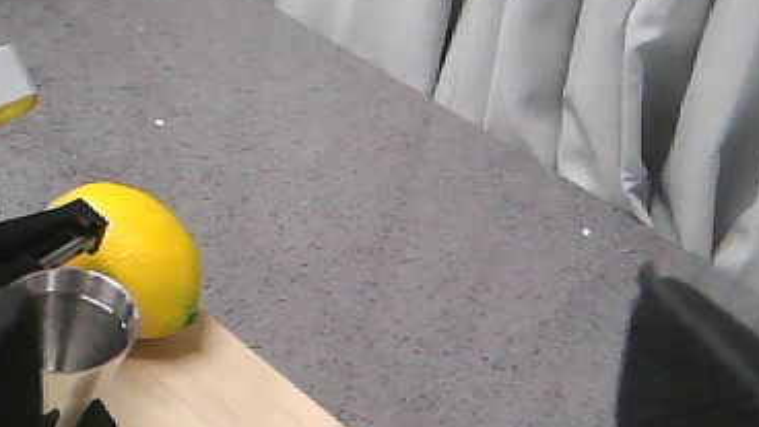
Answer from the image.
If a tool sits on the right side of the yellow lemon at (149, 250) in the camera's view and pushes it sideways, will the yellow lemon at (149, 250) move away from the gripper? -> Yes
Which border of the image, left or right, is nearer to the yellow lemon at (149, 250)? -> Left
Scanning the gripper left-to-right across the camera view, does it line up with the steel jigger at (85, 308) after or before crossing where it is now? -> Before
Would you disagree or agree with calling it a mistake to say the steel jigger at (85, 308) is left of the gripper from the camera's view? -> Disagree
